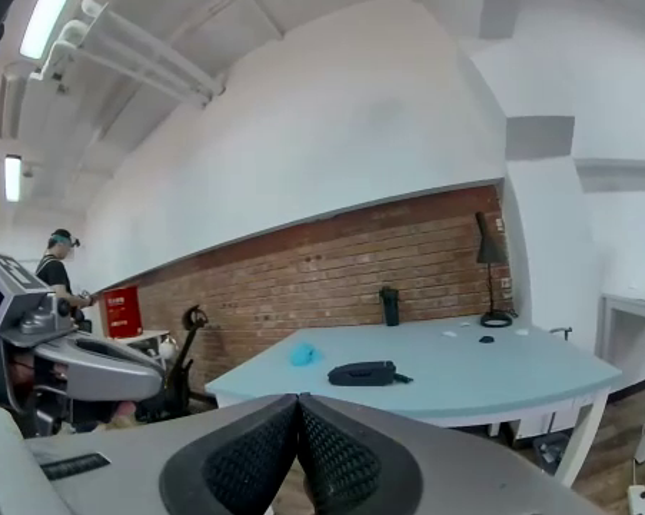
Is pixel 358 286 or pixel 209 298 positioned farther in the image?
pixel 209 298

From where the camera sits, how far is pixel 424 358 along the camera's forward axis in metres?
0.622

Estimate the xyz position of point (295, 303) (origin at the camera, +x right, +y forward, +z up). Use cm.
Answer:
(-17.2, 134.2, -29.5)

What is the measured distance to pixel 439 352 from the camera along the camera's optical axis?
0.638 metres

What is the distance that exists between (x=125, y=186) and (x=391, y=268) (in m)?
3.184

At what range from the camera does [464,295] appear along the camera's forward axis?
102.2 cm

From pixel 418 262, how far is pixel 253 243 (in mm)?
1056

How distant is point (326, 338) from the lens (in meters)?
1.014

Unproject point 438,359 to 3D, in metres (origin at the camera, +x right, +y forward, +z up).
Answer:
(0.367, 0.589, -0.306)

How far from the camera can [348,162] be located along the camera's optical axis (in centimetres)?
113.4

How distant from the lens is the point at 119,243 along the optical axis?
6.908 ft

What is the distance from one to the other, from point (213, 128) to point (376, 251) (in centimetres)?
158.7

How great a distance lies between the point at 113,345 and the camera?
148 mm

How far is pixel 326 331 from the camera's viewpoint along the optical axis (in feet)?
3.781

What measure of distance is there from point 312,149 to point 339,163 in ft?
0.647

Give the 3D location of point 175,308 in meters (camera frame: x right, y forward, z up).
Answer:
(-1.427, 1.784, -0.462)

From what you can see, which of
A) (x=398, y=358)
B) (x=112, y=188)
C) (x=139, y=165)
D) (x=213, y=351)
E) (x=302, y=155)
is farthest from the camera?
(x=112, y=188)

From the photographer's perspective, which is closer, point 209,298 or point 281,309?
point 281,309

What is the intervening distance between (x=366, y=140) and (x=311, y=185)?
381mm

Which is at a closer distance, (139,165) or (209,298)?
(209,298)

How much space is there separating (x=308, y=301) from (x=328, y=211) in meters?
0.553

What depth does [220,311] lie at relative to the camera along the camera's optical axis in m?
1.563

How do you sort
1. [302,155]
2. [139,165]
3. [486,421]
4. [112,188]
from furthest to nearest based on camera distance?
[112,188] → [139,165] → [302,155] → [486,421]
